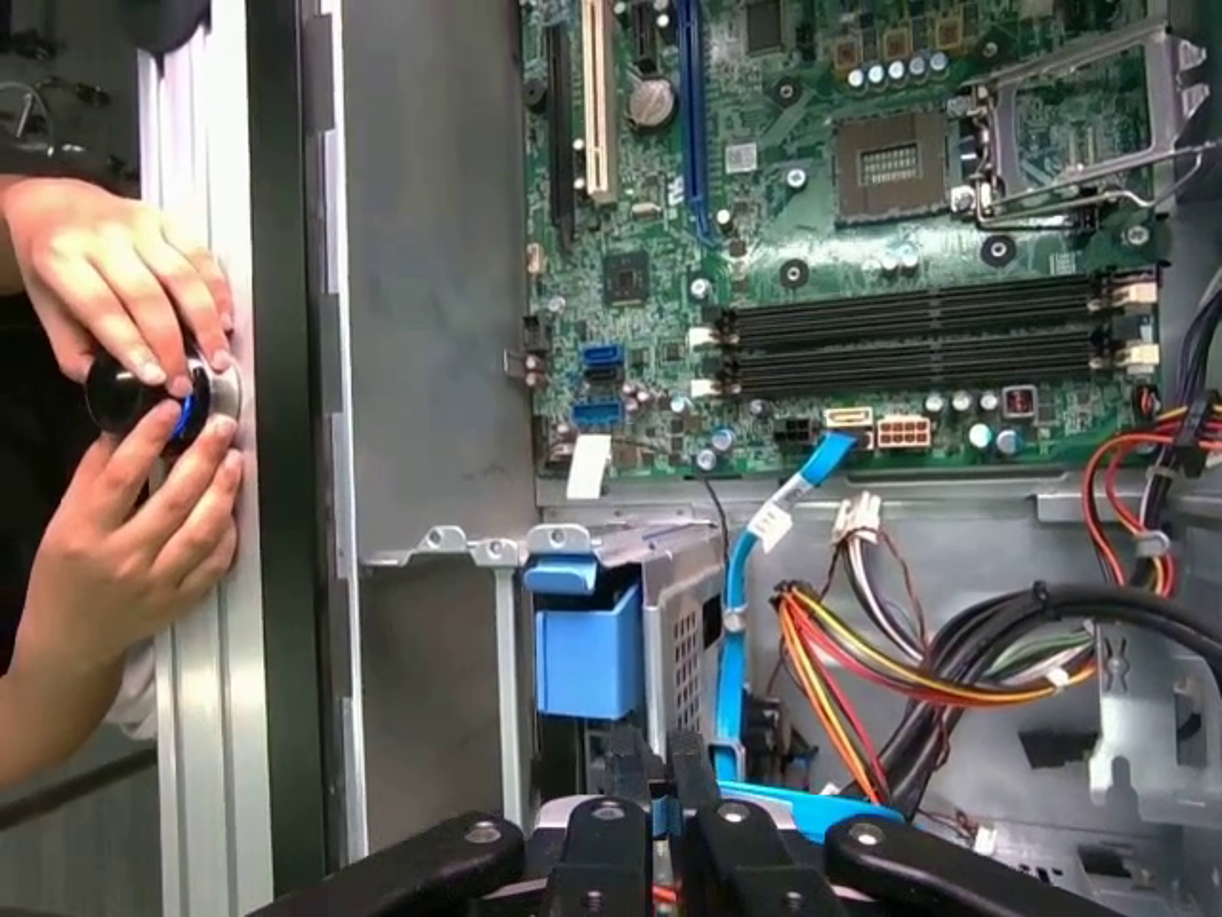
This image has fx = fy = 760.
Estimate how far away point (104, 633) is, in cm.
43.0
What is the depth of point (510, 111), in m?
0.345
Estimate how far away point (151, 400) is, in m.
0.405
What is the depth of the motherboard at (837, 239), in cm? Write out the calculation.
Physical size ~ 25.0 cm
Edges: (529, 239), (1165, 239)
Apparent size = 1165 - 529 = 636 px
Distance from the camera = focal length * physical size / apparent size = 760 * 25.0 / 636 = 29.9 cm
